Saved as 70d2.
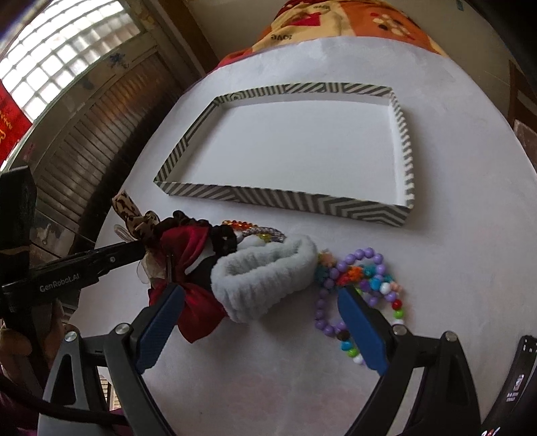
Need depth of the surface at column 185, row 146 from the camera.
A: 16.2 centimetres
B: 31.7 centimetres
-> B: 31.7 centimetres
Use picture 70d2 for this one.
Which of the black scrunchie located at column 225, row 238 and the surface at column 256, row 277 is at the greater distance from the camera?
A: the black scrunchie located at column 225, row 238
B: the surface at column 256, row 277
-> A: the black scrunchie located at column 225, row 238
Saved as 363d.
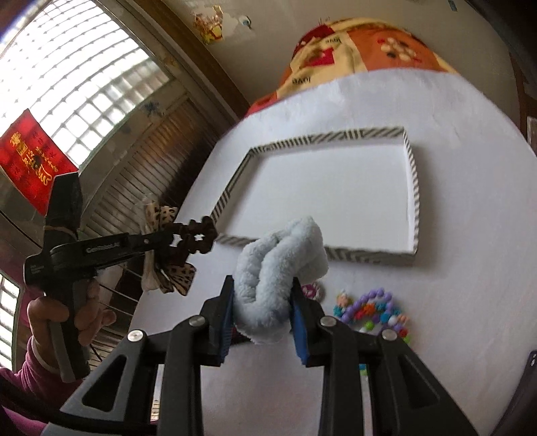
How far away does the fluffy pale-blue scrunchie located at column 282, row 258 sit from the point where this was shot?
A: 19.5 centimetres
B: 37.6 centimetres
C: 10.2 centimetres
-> C: 10.2 centimetres
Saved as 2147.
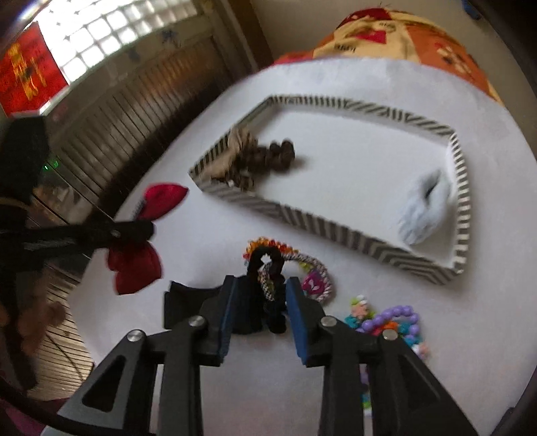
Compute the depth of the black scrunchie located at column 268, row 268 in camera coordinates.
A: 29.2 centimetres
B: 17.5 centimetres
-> B: 17.5 centimetres
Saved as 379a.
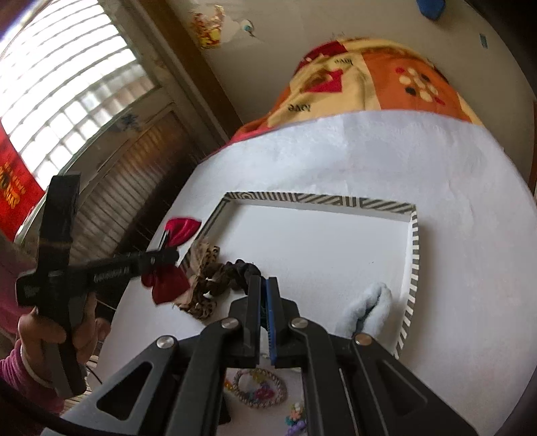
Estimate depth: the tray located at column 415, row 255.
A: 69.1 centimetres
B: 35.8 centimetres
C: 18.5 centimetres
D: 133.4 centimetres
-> C: 18.5 centimetres
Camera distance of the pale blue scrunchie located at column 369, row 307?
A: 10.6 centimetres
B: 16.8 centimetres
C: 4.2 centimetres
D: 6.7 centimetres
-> B: 16.8 centimetres
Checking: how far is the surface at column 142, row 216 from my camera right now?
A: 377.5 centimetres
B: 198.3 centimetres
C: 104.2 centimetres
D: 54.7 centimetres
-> D: 54.7 centimetres
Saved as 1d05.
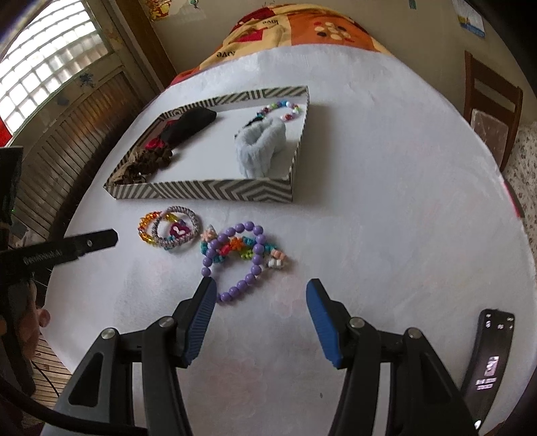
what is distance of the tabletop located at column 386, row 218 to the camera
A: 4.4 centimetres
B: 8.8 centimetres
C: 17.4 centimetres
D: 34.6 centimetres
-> C: 17.4 centimetres
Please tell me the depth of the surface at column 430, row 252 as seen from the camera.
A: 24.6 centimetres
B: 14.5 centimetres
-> B: 14.5 centimetres
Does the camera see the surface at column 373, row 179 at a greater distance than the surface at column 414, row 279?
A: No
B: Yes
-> B: Yes
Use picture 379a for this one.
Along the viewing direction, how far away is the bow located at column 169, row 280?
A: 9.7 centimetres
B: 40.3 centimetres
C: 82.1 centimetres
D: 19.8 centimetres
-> D: 19.8 centimetres
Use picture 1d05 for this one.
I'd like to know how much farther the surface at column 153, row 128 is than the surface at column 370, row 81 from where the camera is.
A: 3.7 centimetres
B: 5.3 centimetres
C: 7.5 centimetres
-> C: 7.5 centimetres
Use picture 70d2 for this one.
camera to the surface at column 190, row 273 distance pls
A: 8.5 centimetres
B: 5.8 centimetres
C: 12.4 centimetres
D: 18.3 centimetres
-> D: 18.3 centimetres
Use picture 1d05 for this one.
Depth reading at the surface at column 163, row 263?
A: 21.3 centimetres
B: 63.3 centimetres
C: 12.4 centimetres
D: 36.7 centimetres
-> A: 21.3 centimetres
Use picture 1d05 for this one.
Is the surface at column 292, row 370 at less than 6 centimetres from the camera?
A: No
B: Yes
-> A: No
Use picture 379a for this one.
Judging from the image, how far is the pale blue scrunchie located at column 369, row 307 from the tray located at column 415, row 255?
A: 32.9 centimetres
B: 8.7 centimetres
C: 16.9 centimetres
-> B: 8.7 centimetres
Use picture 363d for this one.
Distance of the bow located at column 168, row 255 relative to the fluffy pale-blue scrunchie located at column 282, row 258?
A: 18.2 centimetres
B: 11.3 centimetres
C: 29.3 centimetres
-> A: 18.2 centimetres
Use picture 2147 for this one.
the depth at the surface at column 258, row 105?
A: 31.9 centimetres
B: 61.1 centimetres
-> A: 31.9 centimetres
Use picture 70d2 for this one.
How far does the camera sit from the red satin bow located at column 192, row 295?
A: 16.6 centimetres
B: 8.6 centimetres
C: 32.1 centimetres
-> A: 16.6 centimetres
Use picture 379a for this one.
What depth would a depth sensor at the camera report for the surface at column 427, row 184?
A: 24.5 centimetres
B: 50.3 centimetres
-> A: 24.5 centimetres
